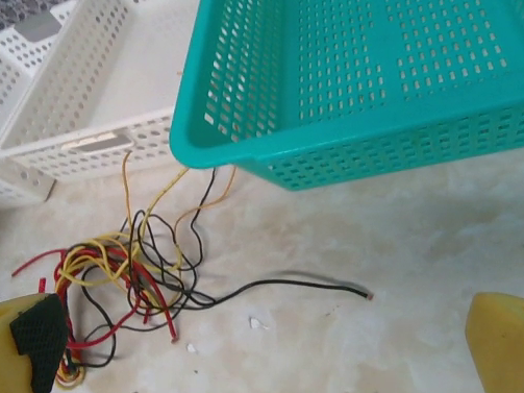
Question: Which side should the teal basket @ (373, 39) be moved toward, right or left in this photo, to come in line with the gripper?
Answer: left

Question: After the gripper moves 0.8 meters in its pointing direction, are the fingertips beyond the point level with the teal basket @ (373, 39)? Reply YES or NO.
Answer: YES

